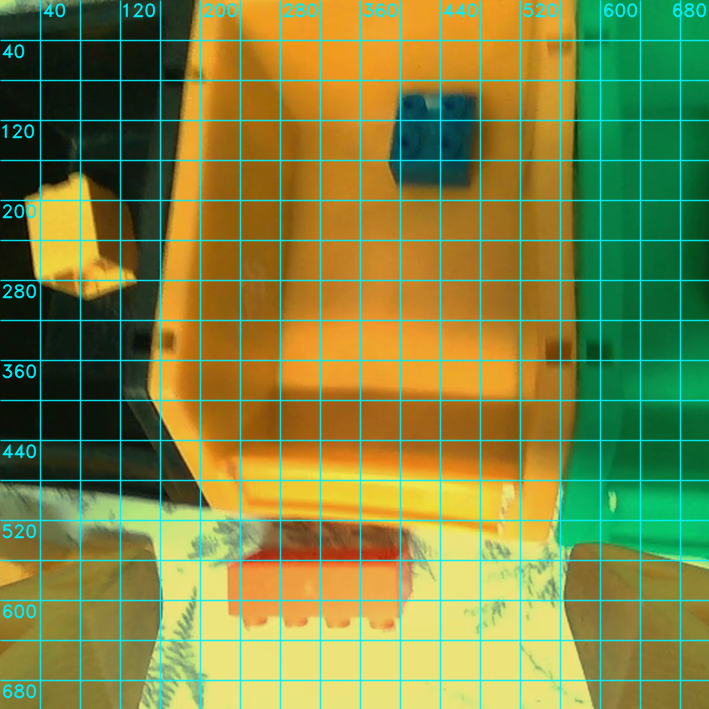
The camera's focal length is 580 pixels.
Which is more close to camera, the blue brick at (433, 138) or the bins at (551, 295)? Pretty sure it's the bins.
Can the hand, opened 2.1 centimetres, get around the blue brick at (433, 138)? nope
